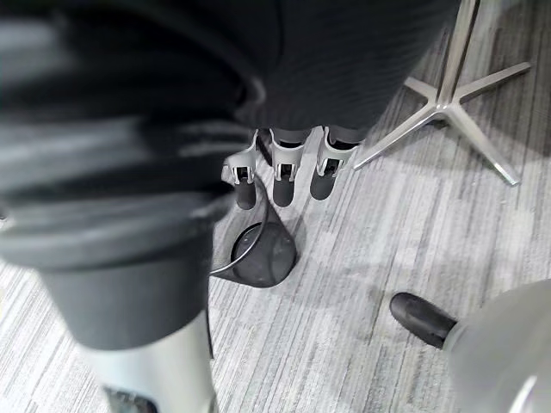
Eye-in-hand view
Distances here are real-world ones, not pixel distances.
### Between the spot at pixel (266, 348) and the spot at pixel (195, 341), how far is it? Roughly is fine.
About 23in apart.

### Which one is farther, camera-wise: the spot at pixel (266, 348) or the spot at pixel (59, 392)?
My answer is the spot at pixel (59, 392).

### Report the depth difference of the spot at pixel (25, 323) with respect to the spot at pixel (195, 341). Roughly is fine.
My estimate is 33in.

